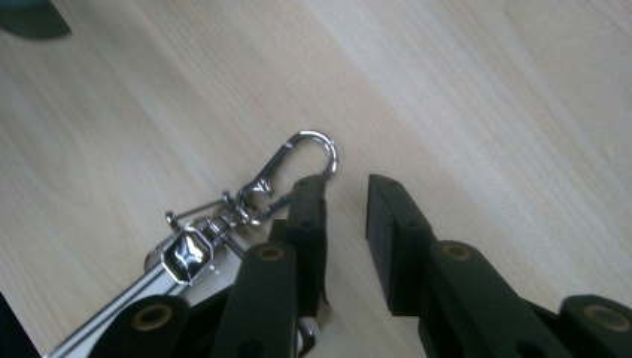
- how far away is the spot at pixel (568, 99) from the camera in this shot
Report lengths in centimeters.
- Roughly 10.9 centimeters
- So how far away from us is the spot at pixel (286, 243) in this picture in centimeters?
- Roughly 7.3 centimeters
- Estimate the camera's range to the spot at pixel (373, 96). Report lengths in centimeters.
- Roughly 12.1 centimeters
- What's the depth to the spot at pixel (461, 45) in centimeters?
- Roughly 11.6 centimeters
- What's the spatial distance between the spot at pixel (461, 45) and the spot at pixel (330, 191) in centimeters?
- Roughly 7.1 centimeters
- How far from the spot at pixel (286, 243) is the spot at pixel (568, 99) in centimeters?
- Roughly 10.8 centimeters
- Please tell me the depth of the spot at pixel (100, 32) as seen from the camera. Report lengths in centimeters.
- Roughly 14.0 centimeters
